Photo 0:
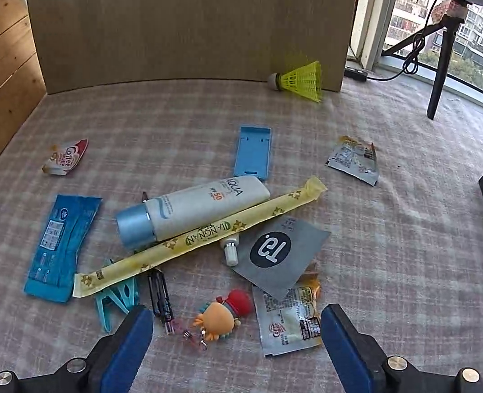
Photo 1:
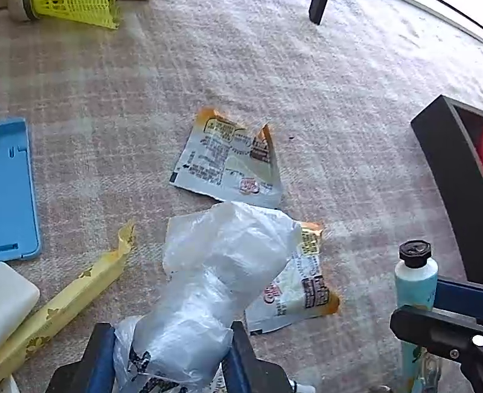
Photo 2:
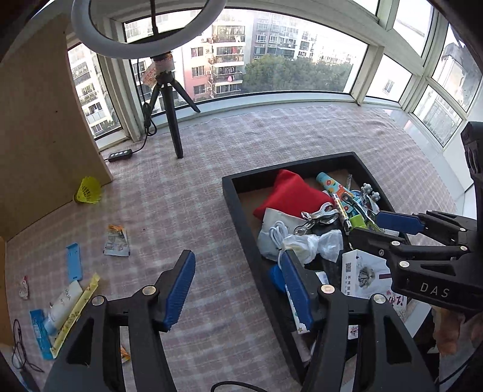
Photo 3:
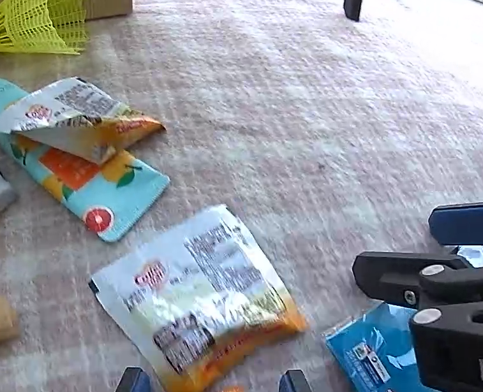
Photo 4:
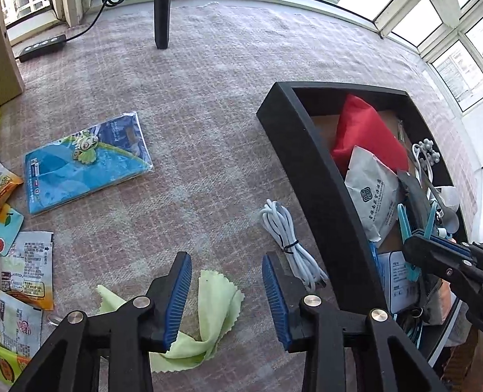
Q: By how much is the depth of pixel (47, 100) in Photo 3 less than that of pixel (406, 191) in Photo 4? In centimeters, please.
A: 3.4cm
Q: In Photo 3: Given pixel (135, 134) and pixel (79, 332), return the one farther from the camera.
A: pixel (135, 134)
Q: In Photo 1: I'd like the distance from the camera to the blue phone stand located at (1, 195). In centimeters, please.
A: 15.3cm
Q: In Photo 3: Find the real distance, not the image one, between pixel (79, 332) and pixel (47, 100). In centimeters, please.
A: 10.1cm
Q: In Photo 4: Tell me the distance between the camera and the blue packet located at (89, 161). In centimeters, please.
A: 14.1cm
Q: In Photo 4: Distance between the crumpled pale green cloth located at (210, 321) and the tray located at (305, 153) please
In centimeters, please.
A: 13.8cm
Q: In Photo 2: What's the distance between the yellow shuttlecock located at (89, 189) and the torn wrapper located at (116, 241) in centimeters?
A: 14.6cm
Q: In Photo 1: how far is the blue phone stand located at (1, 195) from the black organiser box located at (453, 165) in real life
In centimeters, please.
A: 33.2cm
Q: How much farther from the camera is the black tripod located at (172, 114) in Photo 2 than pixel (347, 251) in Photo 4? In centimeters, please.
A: 15.7cm
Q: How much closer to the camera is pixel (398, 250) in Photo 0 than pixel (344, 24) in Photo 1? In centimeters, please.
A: 12.9cm
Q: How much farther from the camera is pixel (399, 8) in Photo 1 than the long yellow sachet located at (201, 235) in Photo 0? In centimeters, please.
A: 26.2cm
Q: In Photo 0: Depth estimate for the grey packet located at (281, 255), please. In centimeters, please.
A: 22.0cm
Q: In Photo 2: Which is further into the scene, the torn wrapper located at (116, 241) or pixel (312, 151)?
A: pixel (312, 151)
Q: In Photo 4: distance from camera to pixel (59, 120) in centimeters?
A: 14.7cm
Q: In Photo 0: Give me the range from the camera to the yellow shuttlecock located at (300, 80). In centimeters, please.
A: 34.9cm
